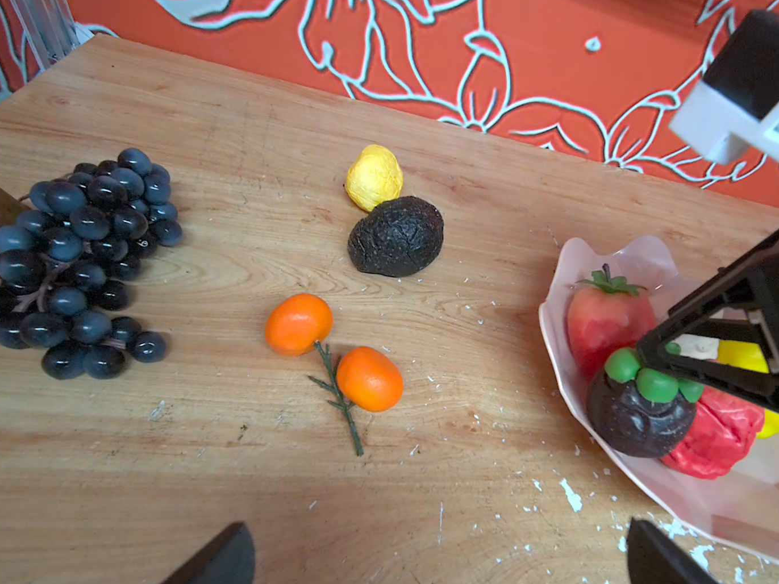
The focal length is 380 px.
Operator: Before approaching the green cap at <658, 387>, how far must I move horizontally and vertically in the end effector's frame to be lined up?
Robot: 124 millimeters right and 38 millimeters down
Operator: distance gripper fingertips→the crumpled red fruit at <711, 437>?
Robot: ~228 millimeters
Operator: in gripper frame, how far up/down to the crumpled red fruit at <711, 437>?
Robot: 81 millimeters down
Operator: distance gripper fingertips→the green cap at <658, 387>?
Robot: ~172 millimeters
